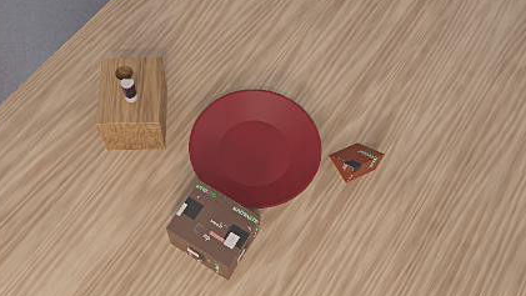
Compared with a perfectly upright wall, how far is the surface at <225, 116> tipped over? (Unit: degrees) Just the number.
59
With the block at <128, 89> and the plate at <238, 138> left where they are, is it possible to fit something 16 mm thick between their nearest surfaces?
yes
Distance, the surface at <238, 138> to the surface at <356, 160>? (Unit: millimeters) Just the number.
145
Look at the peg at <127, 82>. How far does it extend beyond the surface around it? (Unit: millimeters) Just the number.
31
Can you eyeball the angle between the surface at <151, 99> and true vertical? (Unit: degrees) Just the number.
90
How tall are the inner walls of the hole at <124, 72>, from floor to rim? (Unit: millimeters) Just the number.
19
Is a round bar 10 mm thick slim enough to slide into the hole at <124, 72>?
yes
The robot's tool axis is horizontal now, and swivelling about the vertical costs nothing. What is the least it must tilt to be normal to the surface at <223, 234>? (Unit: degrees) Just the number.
90
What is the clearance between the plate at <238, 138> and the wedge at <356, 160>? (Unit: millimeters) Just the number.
21
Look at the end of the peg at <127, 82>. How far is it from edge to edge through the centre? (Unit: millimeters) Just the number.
14
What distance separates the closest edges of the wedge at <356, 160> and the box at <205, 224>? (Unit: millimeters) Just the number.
123
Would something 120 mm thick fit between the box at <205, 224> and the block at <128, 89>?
no
